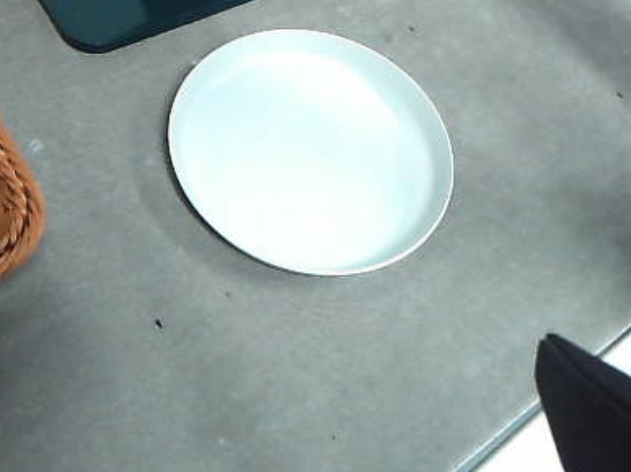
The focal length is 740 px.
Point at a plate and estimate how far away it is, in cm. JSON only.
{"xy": [310, 148], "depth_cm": 48.8}
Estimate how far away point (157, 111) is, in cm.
48.5
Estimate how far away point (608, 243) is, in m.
0.498
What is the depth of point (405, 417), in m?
0.412
